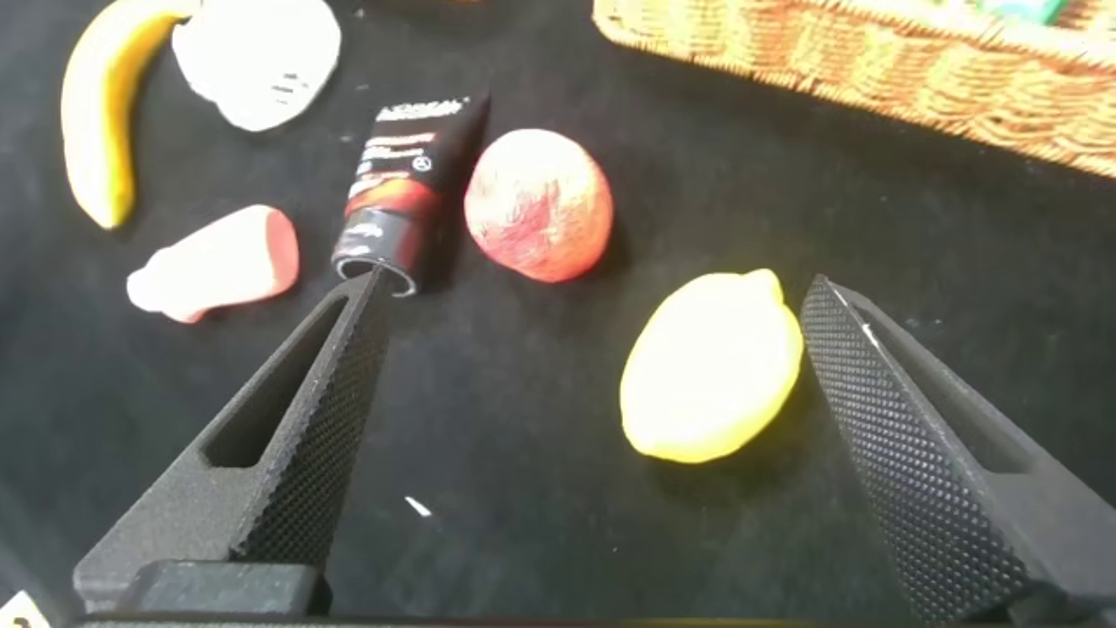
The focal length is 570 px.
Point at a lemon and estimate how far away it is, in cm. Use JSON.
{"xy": [715, 365], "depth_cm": 21.4}
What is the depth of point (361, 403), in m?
0.105
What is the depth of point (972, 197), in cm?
24.3
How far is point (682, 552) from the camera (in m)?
0.251
